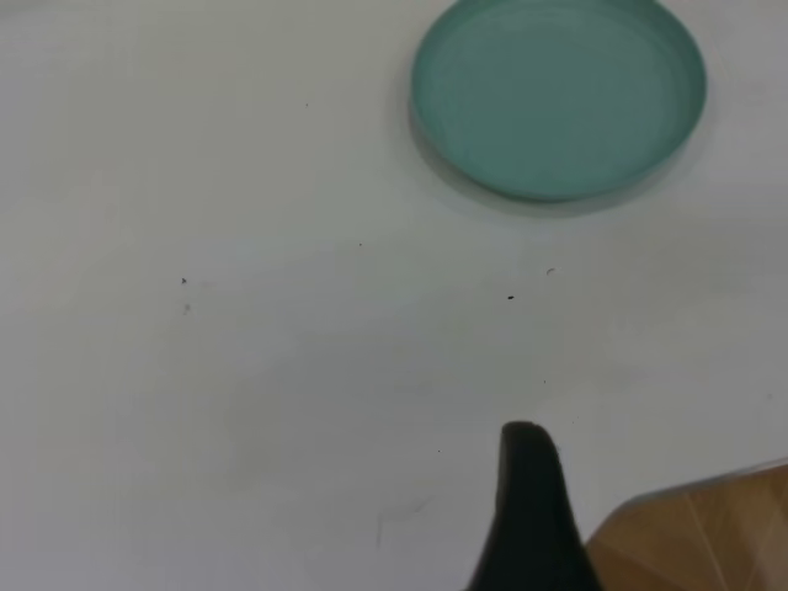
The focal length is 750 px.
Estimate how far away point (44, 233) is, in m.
0.515
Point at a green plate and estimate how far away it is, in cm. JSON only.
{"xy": [554, 99], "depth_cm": 53.0}
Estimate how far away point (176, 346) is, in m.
0.470
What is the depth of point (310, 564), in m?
0.405
